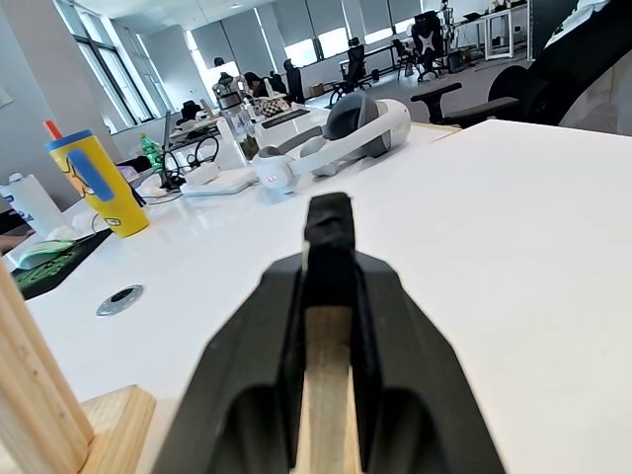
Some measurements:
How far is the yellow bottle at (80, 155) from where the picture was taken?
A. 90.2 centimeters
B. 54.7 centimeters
B
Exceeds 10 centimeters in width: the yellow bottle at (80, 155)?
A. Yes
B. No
B
